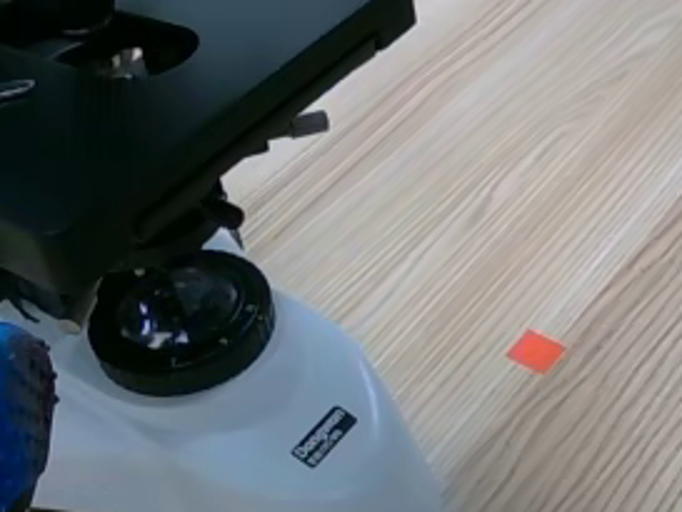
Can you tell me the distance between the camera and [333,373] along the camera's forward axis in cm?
34.2

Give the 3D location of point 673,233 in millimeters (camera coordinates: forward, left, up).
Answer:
(465, -157, 10)

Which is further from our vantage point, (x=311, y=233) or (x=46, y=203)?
(x=311, y=233)

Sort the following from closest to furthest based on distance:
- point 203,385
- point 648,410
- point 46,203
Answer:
point 46,203 < point 203,385 < point 648,410

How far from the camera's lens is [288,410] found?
1.082 feet

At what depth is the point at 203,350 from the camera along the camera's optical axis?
1.063 feet

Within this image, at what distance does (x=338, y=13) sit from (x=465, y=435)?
0.19 metres

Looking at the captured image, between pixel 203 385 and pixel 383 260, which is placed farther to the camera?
pixel 383 260

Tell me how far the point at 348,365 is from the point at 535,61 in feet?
1.05

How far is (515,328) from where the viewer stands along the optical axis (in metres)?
0.43

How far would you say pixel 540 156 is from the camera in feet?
1.74

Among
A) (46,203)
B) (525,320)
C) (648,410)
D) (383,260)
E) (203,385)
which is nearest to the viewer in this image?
(46,203)

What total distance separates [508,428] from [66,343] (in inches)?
6.81

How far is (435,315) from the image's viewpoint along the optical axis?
44.5cm

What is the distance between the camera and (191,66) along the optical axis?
260 mm

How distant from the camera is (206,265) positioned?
35.3 cm

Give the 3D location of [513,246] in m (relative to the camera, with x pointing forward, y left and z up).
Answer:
(0.476, -0.083, 0.004)

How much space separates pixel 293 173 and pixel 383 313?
12.8cm

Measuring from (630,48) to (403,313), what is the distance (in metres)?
0.26

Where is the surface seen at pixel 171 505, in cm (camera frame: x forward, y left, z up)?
(33.8, 5.9, -8.8)

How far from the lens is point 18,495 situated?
0.11m

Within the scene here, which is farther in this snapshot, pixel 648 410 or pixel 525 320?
pixel 525 320

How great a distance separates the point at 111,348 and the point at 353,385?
0.273 feet
